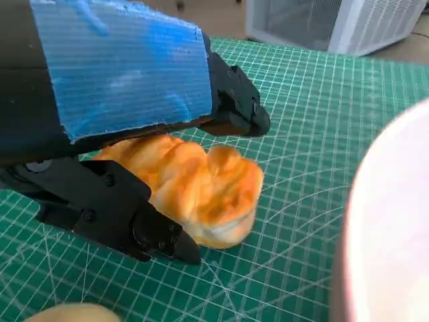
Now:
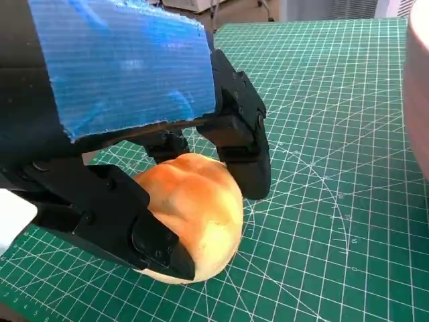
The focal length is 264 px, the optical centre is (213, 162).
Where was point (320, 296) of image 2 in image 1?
out of view
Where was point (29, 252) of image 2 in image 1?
out of view
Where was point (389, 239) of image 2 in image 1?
out of view
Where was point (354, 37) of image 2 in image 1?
[307, 80]
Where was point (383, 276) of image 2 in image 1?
out of view
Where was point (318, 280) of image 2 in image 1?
out of view
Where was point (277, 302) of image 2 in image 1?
out of view
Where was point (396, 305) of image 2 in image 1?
out of view
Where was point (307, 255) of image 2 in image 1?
out of view
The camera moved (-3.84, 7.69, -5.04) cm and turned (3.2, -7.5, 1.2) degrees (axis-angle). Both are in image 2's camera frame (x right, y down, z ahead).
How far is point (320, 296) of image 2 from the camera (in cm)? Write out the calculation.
In image 1: out of view, so can't triangulate
Depth by eye ≈ 12.9 cm
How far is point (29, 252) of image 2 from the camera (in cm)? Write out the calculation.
In image 1: out of view, so can't triangulate
Depth by eye ≈ 17.9 cm
